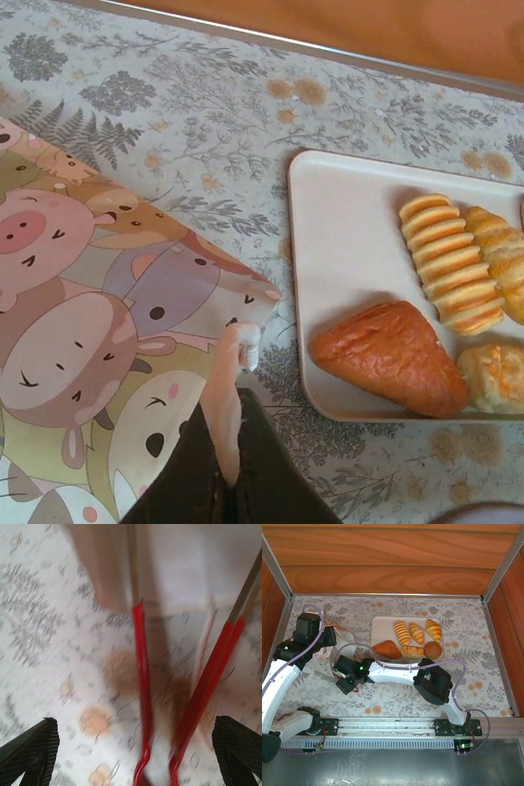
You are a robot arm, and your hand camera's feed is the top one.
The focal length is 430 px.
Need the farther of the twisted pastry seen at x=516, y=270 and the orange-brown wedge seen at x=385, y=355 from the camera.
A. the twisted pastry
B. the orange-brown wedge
A.
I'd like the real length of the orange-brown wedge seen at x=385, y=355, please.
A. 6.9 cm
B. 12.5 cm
B.
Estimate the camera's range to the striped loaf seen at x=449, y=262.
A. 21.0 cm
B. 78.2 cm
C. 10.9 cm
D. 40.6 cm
D.
